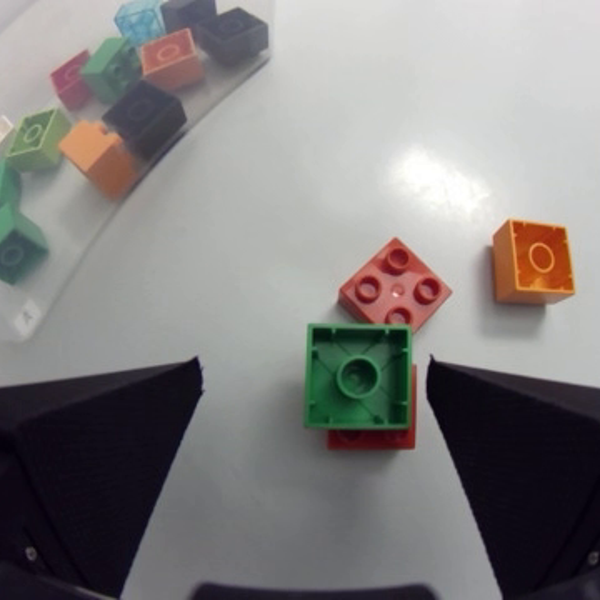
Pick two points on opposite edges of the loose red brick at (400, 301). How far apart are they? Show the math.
Physical span ≈ 3.1 cm
Opposite edges: (364, 266), (422, 323)
Apparent span = sqrt((422 - 364)^2 + (323 - 266)^2) = 81 px
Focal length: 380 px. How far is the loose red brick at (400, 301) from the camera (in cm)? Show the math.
Distance = focal length * physical span / apparent span = 380 * 3.1 / 81 = 14.5 cm
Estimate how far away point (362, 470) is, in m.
0.135
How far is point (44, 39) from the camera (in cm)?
7.9
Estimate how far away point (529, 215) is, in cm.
16.7
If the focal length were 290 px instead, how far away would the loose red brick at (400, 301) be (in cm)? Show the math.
Distance = focal length * physical span / apparent span = 290 * 3.1 / 81 = 11.1 cm
